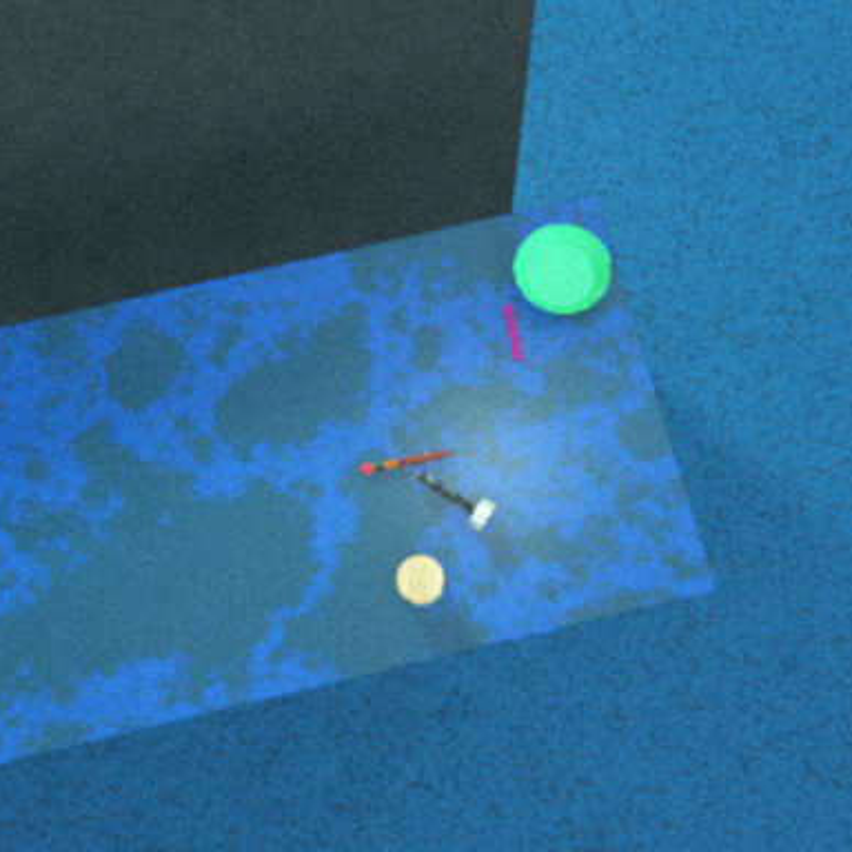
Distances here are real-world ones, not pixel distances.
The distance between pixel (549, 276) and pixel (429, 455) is 28.6 cm.
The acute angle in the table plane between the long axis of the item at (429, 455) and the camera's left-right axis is 11°.
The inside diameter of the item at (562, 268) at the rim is 11.9 cm.
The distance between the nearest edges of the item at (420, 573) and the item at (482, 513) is 6.0 cm.
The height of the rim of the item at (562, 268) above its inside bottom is 2.3 cm.
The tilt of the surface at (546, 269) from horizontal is 0°.
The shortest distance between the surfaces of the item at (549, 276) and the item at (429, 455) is 21.3 cm.
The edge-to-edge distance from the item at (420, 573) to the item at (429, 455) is 11.7 cm.
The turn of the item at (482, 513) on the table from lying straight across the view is 33°.
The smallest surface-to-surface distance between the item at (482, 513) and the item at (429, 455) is 1.4 cm.
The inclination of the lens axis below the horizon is 76°.
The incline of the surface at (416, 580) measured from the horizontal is 0°.
